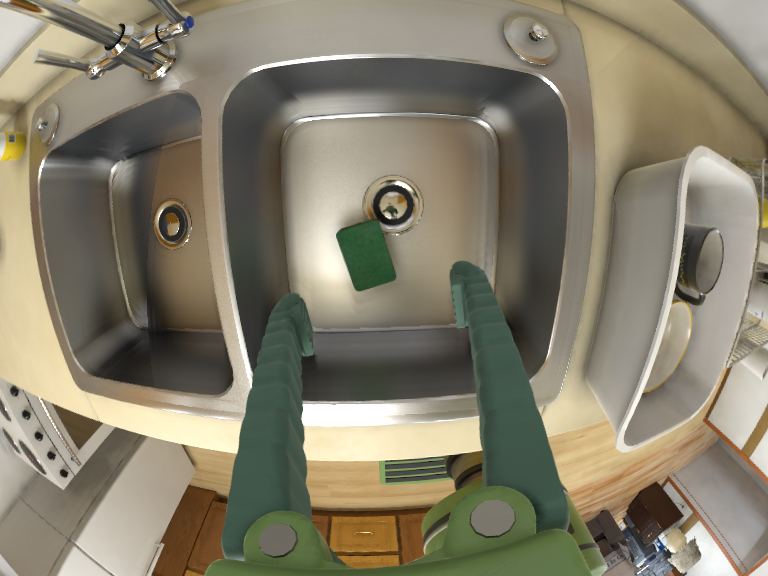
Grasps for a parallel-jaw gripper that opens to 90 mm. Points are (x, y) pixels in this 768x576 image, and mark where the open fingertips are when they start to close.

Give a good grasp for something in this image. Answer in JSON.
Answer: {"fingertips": [[339, 261], [394, 244]]}

